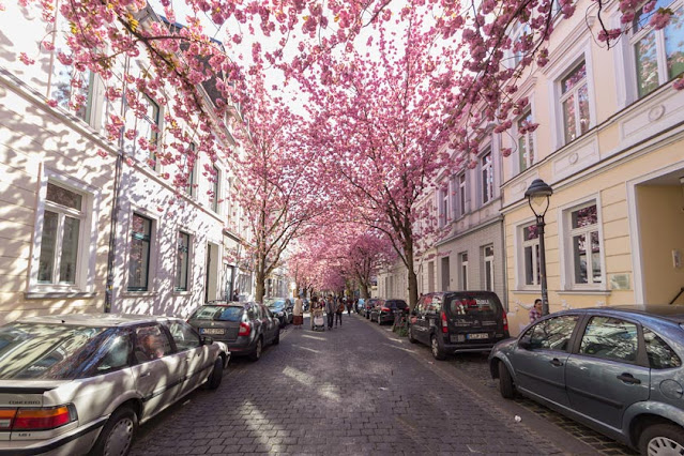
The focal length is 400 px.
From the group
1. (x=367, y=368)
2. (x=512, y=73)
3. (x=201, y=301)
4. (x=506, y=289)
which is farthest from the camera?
(x=201, y=301)

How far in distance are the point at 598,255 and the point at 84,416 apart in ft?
33.5

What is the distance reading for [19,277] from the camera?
6.90 m

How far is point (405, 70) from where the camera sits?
566 inches

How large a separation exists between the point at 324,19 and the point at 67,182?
21.3 feet

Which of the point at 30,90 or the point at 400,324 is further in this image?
the point at 400,324

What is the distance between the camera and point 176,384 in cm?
523

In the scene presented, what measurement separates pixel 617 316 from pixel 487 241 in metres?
11.5

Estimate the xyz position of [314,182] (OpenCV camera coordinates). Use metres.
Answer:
(-1.35, -2.20, 19.16)

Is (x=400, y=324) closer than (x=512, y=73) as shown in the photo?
No

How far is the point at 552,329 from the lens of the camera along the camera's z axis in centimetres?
541

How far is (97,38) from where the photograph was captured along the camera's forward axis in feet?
19.1

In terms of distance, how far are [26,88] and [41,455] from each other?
646 centimetres

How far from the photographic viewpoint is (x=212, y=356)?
21.9ft

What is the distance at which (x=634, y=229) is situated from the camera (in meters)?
7.88

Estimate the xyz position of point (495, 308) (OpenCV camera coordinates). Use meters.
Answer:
(3.75, 1.98, 9.71)

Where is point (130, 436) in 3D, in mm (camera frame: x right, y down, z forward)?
(-2167, 2129, 4051)

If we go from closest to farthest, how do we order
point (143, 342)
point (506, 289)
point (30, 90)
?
point (143, 342) → point (30, 90) → point (506, 289)

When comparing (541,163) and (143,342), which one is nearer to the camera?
(143,342)

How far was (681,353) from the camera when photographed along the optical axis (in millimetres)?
3461

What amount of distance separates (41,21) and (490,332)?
1134 cm

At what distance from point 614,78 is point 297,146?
12618 millimetres

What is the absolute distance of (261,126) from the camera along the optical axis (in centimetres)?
1884
